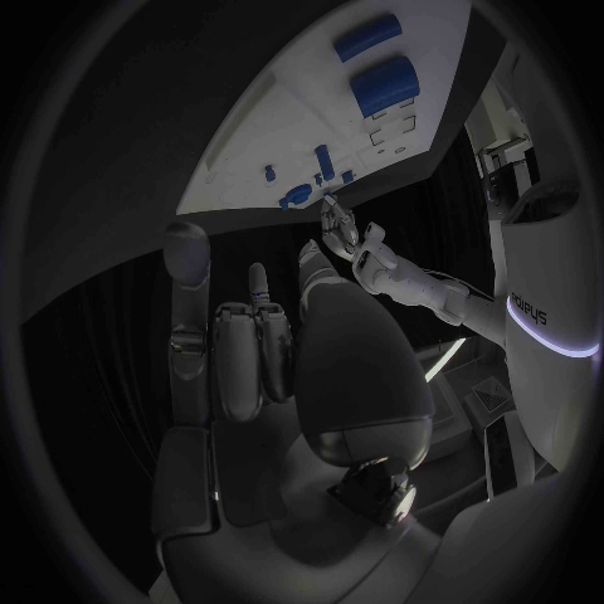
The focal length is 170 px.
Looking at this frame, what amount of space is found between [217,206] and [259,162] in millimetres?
131

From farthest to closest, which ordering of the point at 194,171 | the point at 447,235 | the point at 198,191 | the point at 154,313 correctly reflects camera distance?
the point at 447,235 → the point at 154,313 → the point at 198,191 → the point at 194,171

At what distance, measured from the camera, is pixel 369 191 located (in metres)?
0.574

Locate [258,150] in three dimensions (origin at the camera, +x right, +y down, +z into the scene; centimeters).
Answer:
(-4.4, -13.2, 15.4)

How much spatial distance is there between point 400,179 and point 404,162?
18.8 cm

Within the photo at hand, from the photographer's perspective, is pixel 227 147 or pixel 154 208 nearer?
pixel 227 147

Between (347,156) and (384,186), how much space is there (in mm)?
409

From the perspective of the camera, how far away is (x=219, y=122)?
0.118 m

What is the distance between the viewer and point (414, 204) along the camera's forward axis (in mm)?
1122

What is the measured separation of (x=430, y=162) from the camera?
366mm

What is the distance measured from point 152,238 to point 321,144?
1.035ft

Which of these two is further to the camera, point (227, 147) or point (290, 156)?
point (290, 156)

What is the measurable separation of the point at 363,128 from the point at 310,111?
0.367 feet

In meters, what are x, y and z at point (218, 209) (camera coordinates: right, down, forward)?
(-0.149, -0.136, 0.277)

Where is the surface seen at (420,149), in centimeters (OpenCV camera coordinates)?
(27.3, -27.1, 25.9)

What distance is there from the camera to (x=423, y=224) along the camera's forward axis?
115.7 cm

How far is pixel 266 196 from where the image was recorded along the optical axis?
0.319 metres

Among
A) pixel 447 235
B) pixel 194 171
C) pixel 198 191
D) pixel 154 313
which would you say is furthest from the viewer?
pixel 447 235

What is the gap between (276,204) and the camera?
1.258 feet

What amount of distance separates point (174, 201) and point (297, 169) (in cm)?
18.9

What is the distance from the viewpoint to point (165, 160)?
0.392ft

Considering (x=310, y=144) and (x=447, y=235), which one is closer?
(x=310, y=144)

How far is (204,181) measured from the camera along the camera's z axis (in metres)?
0.181
